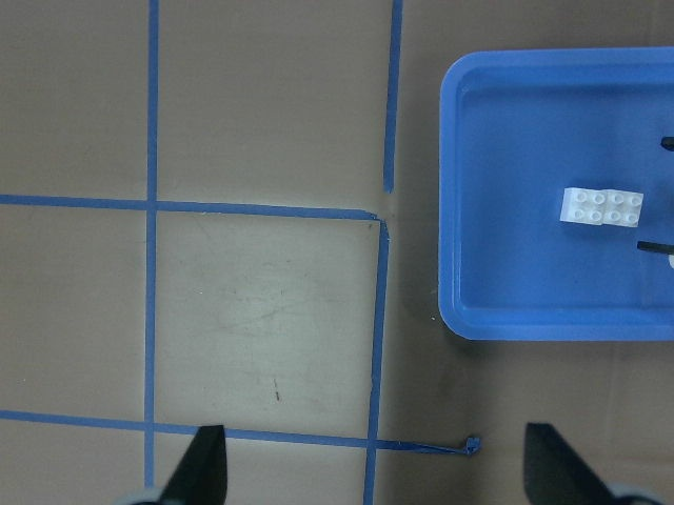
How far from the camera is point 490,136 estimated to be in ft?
1.551

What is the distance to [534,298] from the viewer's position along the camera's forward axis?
486 millimetres

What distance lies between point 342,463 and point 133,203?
352 millimetres

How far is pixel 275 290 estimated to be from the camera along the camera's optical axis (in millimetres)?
505

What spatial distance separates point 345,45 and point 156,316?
1.112 ft

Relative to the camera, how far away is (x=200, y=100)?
19.33 inches

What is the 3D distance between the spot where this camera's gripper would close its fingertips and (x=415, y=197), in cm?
34.9

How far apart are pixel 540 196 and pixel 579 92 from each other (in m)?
0.104

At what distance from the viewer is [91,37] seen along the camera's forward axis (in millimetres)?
492

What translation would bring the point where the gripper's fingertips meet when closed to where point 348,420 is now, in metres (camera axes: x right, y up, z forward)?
(-0.005, -0.120, 0.353)

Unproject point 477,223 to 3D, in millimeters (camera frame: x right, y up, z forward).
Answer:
(134, 28, 482)

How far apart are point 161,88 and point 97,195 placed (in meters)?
0.129

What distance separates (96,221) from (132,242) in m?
0.044

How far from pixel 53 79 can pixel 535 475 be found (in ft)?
1.833

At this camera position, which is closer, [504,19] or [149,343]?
[504,19]

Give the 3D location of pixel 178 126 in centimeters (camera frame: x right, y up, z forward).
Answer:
(-16.6, 12.7, 49.5)

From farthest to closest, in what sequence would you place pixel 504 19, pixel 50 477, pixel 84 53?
pixel 50 477
pixel 84 53
pixel 504 19

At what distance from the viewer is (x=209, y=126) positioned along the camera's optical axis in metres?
0.493

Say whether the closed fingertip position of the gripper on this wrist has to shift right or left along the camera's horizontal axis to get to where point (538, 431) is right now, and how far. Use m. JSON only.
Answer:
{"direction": "right", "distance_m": 0.044}

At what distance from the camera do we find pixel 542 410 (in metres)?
0.499

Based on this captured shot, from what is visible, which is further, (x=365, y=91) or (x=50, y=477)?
(x=50, y=477)

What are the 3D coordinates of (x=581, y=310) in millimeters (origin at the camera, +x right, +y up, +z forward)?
(238, -59, 483)

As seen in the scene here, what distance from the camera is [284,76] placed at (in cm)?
48.3

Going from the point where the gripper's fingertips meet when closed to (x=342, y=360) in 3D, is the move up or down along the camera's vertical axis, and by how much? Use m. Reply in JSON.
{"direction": "down", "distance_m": 0.055}

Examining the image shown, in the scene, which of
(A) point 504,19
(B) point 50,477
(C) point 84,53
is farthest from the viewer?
(B) point 50,477

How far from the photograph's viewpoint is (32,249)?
1.702 feet
